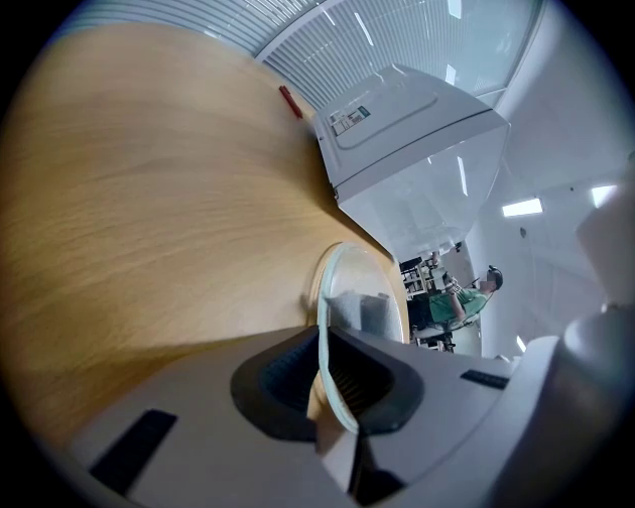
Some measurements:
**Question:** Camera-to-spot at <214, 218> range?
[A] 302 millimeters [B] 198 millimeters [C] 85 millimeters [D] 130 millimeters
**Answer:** [C] 85 millimeters

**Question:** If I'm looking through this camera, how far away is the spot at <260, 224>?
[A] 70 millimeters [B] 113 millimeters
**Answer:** [B] 113 millimeters

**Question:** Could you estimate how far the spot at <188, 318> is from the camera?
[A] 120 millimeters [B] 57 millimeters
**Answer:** [B] 57 millimeters

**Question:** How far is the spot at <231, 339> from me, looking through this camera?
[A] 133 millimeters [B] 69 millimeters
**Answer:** [B] 69 millimeters

